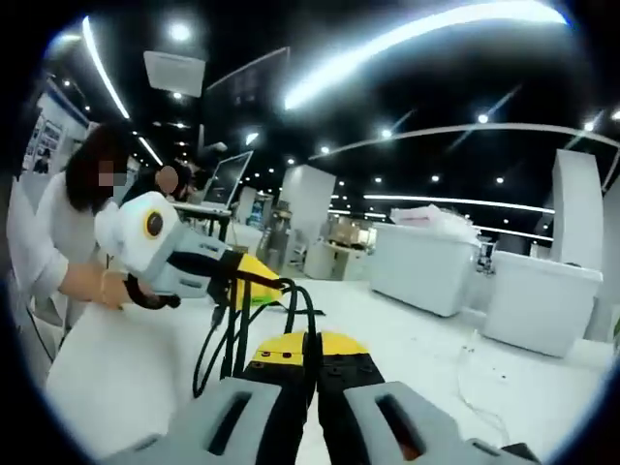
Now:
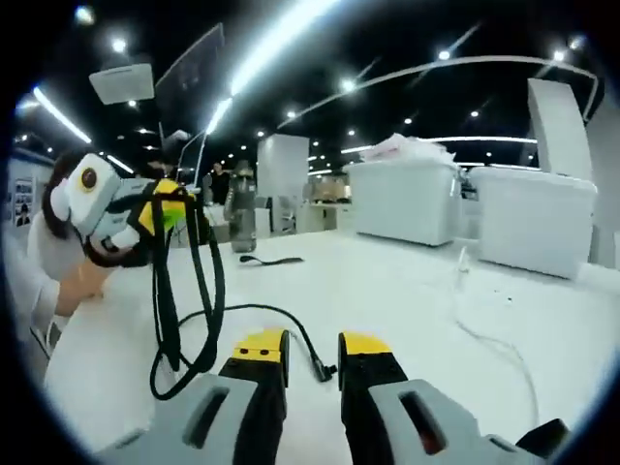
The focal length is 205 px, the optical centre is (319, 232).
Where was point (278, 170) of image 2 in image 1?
[300, 201]
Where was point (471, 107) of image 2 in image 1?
[497, 172]
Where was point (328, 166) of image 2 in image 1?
[348, 207]
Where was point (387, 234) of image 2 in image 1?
[401, 297]
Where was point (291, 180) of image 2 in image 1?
[309, 214]
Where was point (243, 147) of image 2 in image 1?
[271, 170]
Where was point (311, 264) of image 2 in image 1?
[330, 318]
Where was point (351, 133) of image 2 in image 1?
[377, 180]
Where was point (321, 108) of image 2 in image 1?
[354, 150]
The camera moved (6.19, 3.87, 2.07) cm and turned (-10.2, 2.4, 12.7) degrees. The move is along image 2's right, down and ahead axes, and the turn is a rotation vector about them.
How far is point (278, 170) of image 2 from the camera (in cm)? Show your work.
In image 1: (300, 201)
Lens distortion: small
Without the rotation = (300, 201) rotated by (10.2, -2.4, -12.7) degrees = (280, 169)
Disparity in x = 280 - 278 = 2 px, too small to triangulate
Depth by eye ≈ 481.8 cm
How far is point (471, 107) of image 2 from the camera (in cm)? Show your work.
In image 1: (497, 172)
Lens distortion: too large to triangulate
Depth by eye ≈ 255.1 cm
